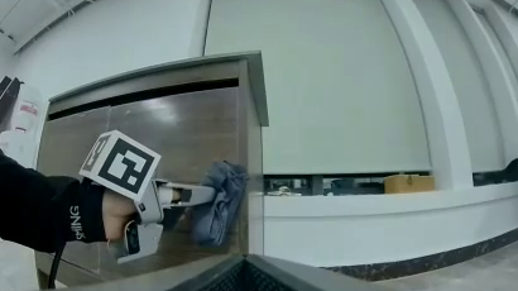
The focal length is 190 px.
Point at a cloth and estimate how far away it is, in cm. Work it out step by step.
Pixel: (212, 219)
Opposite edges: (204, 245), (231, 163)
Apparent size = sqrt((231 - 204)^2 + (245 - 163)^2) = 86 px
Actual size ≈ 14.4 cm
Depth = focal length * actual size / apparent size = 190 * 14.4 / 86 = 31.8 cm
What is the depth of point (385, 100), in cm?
103.5
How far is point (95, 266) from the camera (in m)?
0.370
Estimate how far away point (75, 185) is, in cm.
18.8
